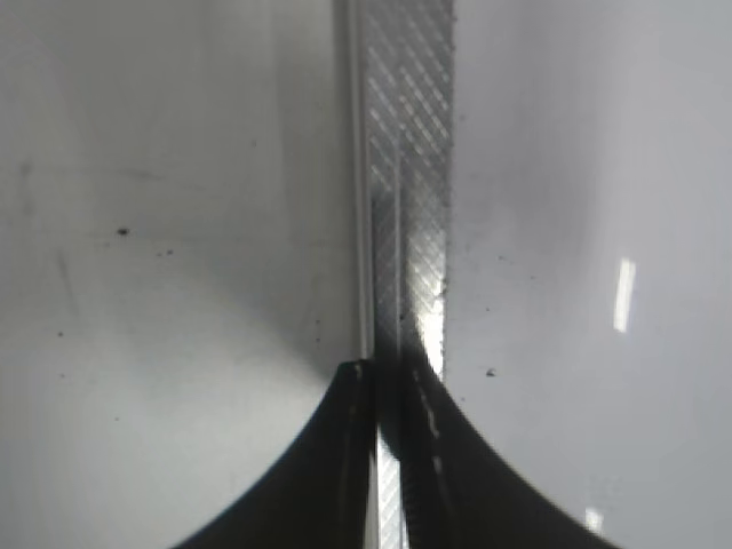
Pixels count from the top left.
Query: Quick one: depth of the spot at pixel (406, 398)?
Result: 3.9 in
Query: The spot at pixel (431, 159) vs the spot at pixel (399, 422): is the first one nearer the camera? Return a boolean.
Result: true
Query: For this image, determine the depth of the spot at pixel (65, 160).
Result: 3.7 in
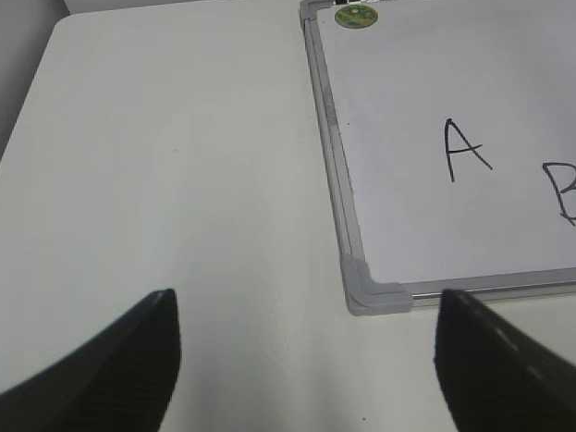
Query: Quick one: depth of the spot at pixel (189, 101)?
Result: 20.7 in
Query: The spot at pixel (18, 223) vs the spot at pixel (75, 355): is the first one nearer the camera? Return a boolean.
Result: false
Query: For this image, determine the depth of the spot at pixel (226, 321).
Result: 14.5 in
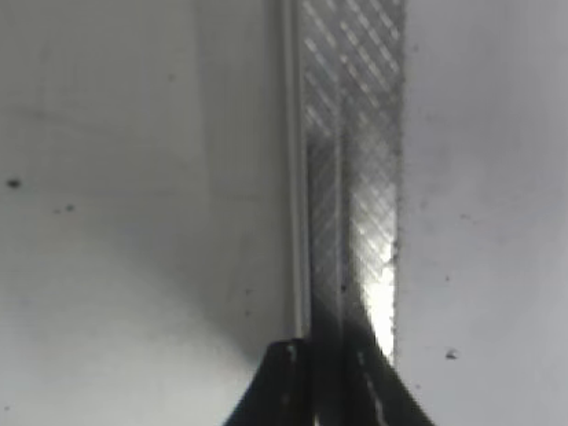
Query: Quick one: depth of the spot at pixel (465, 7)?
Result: 3.8 in
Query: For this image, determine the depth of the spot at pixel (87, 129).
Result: 3.9 in
